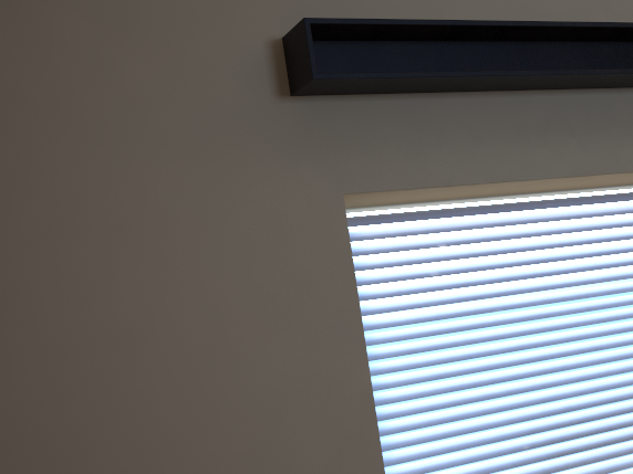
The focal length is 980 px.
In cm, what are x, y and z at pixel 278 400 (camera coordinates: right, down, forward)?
(-13, 56, 332)

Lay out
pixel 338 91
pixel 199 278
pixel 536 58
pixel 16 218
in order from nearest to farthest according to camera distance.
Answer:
pixel 16 218
pixel 199 278
pixel 338 91
pixel 536 58

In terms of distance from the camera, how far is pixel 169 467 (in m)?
3.15

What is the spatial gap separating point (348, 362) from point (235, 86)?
3.42ft

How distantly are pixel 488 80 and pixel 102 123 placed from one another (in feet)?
4.68

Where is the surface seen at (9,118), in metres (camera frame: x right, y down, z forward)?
(-0.95, -0.37, 3.13)

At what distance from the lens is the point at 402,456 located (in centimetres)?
386

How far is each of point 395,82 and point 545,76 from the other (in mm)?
639

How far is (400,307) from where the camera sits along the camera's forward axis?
3.95m

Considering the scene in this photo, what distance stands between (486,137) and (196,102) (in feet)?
3.82

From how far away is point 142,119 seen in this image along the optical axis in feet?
10.8

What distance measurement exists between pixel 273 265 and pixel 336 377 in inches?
17.7

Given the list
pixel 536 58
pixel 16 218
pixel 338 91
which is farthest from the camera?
pixel 536 58

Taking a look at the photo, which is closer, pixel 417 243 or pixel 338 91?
pixel 338 91

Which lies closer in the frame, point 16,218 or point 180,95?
point 16,218

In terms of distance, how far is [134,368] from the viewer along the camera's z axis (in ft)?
10.3

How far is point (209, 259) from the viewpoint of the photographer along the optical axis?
10.9 ft

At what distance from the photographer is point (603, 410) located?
430cm

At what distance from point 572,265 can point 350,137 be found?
4.49 ft

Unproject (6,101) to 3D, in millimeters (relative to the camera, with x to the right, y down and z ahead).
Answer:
(-963, -421, 3131)

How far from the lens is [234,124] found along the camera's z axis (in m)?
3.42

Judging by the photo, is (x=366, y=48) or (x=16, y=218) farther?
(x=366, y=48)

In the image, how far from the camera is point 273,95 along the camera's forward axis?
350 cm
